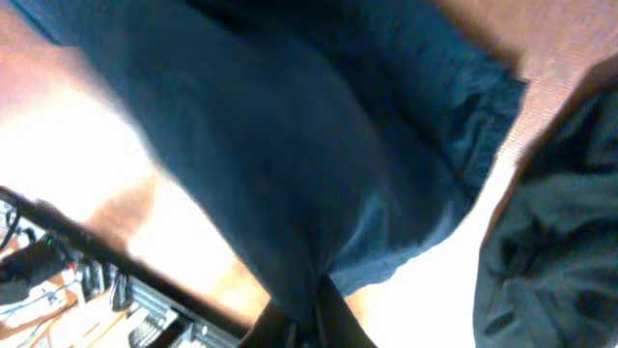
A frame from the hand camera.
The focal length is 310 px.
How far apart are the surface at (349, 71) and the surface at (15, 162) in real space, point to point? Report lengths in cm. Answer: Just about 59.1 centimetres.
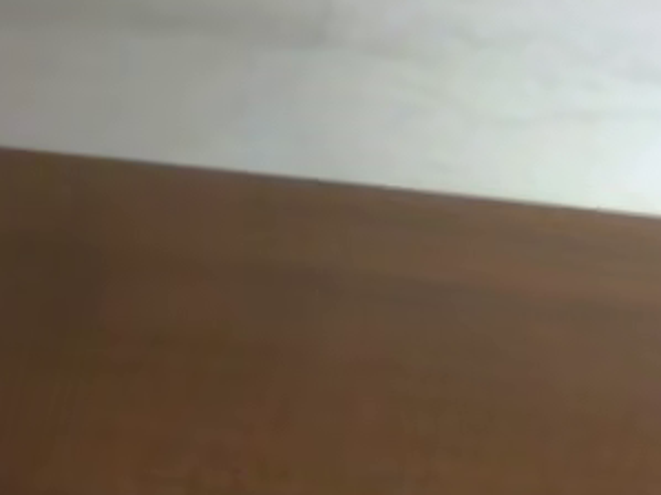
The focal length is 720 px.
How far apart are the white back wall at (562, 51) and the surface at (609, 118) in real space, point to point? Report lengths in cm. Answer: Just about 6.7 centimetres.
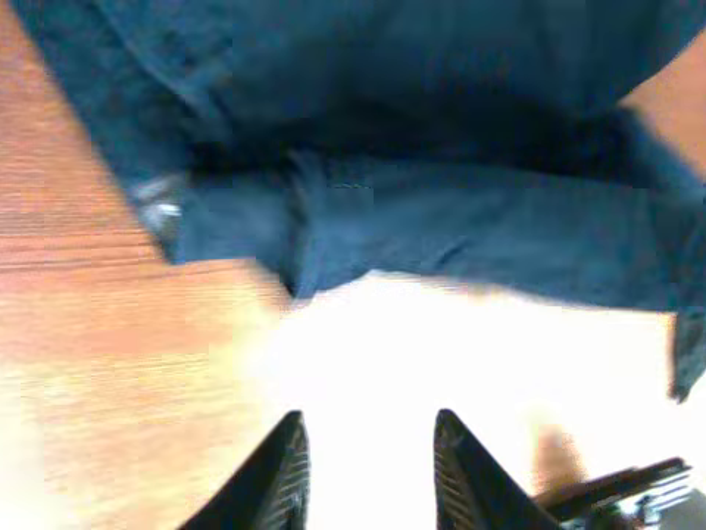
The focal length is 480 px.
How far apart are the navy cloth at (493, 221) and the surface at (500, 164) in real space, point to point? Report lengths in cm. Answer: Just about 10.6 centimetres.
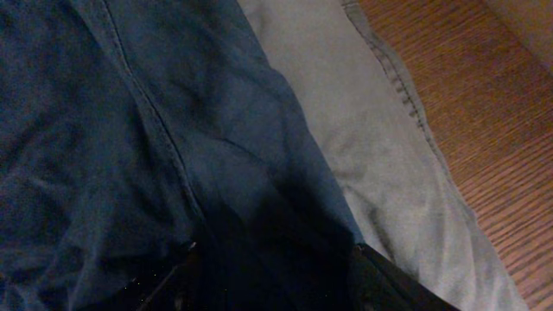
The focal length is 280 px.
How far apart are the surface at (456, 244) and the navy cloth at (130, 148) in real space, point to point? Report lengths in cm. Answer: Just about 12.3 centimetres.
